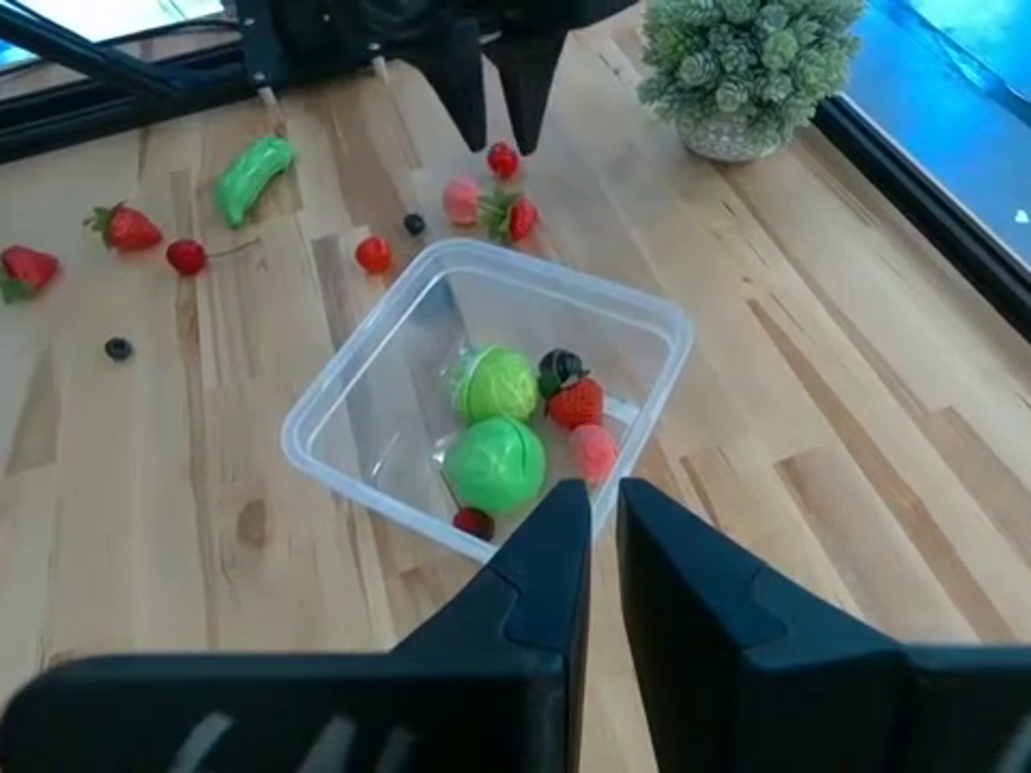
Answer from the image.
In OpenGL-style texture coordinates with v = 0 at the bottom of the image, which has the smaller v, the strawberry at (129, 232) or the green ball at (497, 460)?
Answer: The green ball.
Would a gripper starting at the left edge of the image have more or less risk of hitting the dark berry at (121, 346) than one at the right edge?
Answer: More.
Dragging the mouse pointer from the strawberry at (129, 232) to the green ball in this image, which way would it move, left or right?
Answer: Right.
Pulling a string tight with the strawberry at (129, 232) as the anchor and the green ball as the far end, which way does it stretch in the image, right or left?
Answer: Right.
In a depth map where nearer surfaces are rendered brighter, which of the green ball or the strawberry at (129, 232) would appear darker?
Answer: The strawberry.
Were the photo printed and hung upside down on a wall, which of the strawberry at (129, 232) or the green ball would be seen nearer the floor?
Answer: The strawberry.
